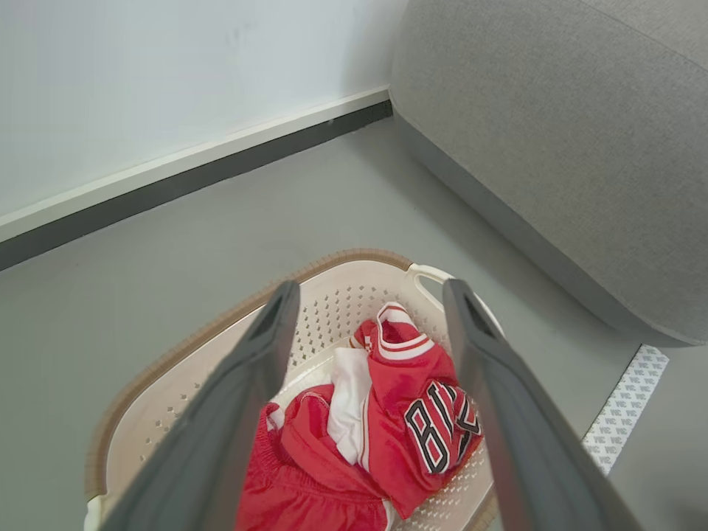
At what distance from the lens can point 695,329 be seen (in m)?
0.360

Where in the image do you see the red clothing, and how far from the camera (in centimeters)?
(411, 413), 32.6 centimeters

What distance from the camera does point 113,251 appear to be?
48.3 centimetres

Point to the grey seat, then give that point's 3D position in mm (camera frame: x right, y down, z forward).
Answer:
(633, 148), at (260, -109, 321)

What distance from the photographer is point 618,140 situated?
1.075 ft

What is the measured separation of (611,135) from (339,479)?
401 mm

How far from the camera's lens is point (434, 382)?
330 mm

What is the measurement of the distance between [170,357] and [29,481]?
223 millimetres

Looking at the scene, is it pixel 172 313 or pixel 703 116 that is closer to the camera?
pixel 703 116

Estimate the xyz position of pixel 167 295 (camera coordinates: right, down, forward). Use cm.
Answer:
(-23.1, 3.7, 45.5)

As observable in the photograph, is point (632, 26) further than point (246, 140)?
No

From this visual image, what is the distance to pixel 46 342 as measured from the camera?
407mm

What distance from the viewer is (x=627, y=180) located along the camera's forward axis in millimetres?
335

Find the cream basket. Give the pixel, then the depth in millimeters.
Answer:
(353, 285), 368 millimeters

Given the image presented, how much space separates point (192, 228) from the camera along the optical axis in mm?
515

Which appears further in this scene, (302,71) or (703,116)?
(302,71)

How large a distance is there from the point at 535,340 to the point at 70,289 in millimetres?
590

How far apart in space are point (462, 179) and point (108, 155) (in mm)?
461

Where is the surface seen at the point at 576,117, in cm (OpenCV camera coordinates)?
(22.3, -14.8, 34.9)

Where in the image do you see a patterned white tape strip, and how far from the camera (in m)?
(626,406), 0.430 m

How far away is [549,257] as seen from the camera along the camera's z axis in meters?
0.460
